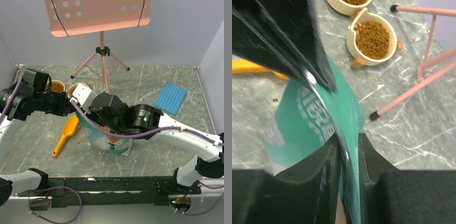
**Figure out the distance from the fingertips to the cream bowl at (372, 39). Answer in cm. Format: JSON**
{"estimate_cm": 41.6}

